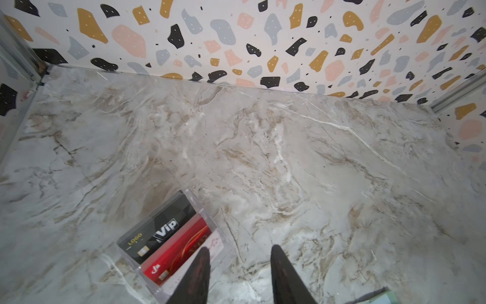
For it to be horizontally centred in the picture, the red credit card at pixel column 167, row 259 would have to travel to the right.
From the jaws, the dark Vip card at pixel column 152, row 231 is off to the left as seen in the photo.
